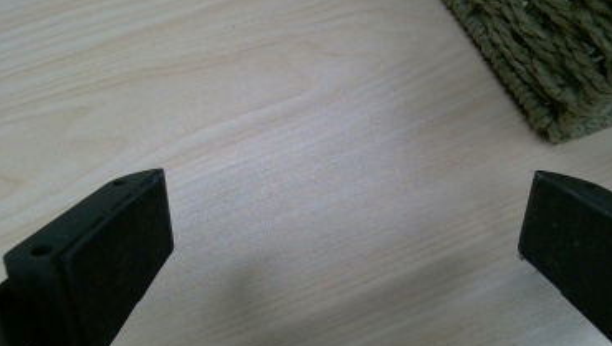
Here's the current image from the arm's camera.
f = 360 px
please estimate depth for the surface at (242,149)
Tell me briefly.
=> That's 5.0 inches.
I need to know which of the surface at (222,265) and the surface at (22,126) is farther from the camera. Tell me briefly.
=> My answer is the surface at (22,126).
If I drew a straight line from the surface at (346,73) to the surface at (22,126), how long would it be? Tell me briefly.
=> Close to 4.9 inches.
